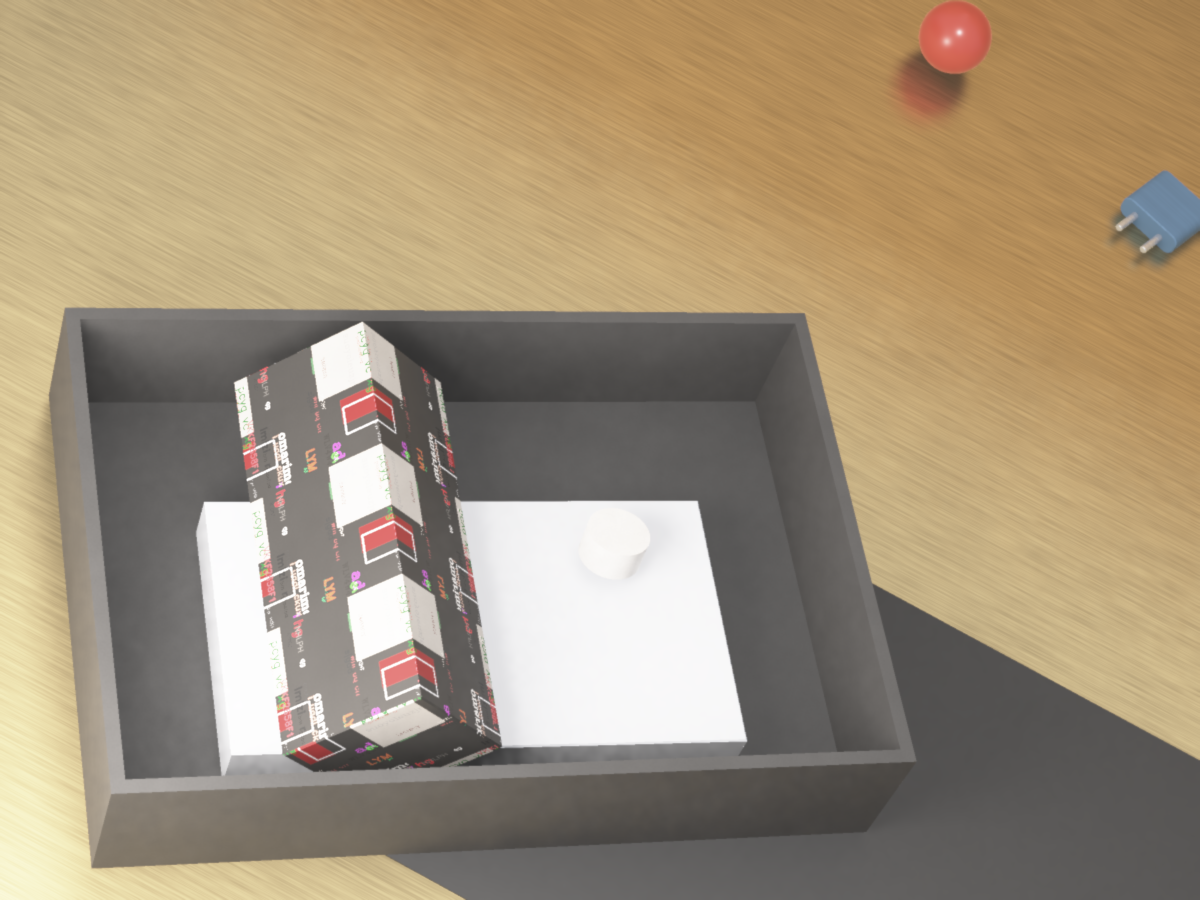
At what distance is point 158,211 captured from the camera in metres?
1.605

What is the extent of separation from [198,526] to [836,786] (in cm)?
33.4

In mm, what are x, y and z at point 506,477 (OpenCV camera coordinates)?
(-48, 14, 1562)

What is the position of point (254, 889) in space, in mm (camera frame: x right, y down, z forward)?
(-159, 202, 1405)

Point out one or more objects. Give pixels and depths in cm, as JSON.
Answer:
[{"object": "box", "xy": [364, 561], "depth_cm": 140.5}]

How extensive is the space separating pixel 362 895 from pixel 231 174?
1.386 feet

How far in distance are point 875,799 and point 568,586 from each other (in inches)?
7.16

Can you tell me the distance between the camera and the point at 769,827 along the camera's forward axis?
147.9cm

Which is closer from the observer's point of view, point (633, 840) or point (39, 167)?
point (633, 840)

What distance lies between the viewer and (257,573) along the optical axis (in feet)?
4.787

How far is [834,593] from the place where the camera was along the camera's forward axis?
152.3cm

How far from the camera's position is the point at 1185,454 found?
1.690 metres

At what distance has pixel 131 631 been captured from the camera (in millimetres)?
1458

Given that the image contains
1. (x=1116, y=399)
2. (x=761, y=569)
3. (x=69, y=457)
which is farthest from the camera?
(x=1116, y=399)

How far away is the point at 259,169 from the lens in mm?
1637

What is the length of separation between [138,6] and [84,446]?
13.87 inches

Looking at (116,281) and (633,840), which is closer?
(633,840)

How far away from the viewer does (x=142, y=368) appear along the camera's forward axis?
1506 mm
